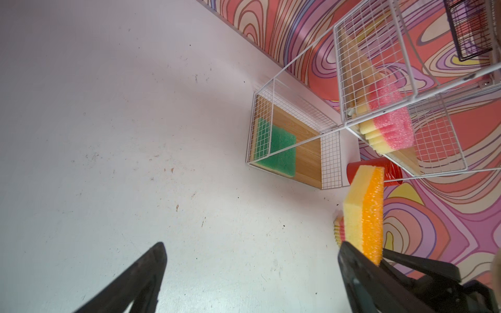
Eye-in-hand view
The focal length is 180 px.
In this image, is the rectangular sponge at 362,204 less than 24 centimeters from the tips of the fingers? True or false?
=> True
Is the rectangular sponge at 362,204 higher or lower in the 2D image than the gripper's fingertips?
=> Higher
